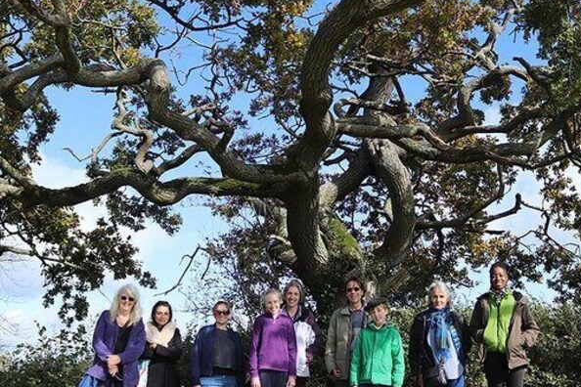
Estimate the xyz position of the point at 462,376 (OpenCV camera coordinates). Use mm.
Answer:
(1898, 2027, 7988)

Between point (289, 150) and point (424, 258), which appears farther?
point (424, 258)

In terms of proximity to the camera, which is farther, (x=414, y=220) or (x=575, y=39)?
(x=414, y=220)

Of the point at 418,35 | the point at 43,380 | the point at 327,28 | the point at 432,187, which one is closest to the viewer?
the point at 327,28

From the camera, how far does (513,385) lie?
776cm

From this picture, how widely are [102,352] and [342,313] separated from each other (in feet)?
8.77

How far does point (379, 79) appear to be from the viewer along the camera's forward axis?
14322 millimetres

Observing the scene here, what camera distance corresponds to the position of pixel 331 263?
11.9 m

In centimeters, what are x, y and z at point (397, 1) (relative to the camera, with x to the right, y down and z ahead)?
(111, -200, 752)

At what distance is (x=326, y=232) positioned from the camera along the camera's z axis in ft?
40.6

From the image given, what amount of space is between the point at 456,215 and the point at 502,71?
471cm

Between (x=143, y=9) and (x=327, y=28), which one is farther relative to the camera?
(x=143, y=9)

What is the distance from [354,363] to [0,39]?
7540 millimetres

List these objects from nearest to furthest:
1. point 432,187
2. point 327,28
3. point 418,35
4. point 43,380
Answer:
point 327,28
point 43,380
point 418,35
point 432,187

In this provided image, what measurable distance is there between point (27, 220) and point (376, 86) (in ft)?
24.0

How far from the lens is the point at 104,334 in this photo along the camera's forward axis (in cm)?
769

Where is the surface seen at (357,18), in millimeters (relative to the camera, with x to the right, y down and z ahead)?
(706, -1848, 7630)

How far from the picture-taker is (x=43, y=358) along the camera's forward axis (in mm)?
10961

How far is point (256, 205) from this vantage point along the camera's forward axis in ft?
46.1

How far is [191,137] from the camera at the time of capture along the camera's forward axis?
9.96 meters

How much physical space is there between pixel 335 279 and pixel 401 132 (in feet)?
9.18

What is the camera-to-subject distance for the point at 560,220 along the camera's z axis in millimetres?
15711

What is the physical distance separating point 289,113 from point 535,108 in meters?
4.60
